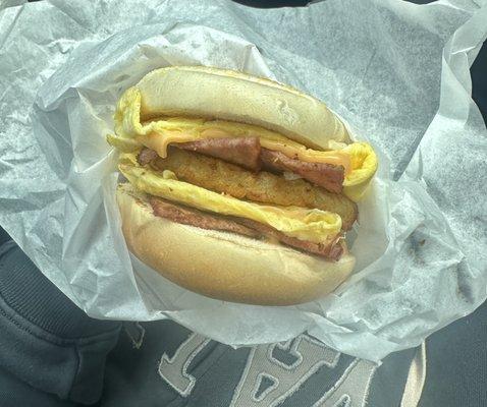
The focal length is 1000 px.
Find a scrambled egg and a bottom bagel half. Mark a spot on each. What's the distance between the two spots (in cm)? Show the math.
Scrambled egg: at (219, 128), depth ≈ 41.7 cm
Bottom bagel half: at (225, 258), depth ≈ 41.2 cm
Difference across the image ≈ 5.4 cm
Depth difference = 41.7 - 41.2 = 0.5 cm
Straight-line distance = √(difference across the image² + depth difference²) = √(5.4² + 0.5²) = 5.4 cm
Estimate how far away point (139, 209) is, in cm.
43.0
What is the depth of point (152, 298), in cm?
48.0
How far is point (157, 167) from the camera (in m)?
0.43
